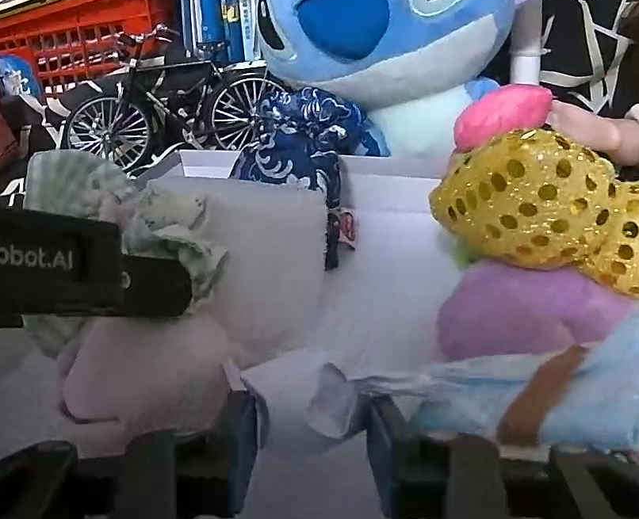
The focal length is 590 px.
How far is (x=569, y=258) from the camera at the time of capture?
0.187 m

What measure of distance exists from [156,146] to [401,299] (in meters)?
0.254

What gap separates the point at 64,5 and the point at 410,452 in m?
0.432

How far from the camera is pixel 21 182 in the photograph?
42.5cm

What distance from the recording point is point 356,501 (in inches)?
6.69

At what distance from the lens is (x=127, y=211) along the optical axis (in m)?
0.189

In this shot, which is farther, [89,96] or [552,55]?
[89,96]

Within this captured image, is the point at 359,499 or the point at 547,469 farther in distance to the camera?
the point at 359,499

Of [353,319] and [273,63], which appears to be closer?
[353,319]

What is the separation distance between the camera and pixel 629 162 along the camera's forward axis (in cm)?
32.2

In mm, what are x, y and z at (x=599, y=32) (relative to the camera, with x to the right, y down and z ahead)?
(183, -149, 335)

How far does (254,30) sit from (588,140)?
24.1 cm

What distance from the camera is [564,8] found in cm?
34.0

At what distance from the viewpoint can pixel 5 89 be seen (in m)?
0.477

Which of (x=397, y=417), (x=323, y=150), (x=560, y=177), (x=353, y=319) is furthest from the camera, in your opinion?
(x=323, y=150)

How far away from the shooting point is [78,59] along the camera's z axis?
0.437m

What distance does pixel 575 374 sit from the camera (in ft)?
0.436

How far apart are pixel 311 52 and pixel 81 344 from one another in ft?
0.601

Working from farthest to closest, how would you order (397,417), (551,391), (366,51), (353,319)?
(366,51) > (353,319) > (551,391) > (397,417)

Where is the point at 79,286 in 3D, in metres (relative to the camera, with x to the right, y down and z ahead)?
(-0.050, 0.006, 0.117)

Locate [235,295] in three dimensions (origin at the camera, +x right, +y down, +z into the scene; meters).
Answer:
(-0.029, 0.012, 0.204)

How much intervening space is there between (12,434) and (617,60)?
401 mm

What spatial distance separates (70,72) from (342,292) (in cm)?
32.5
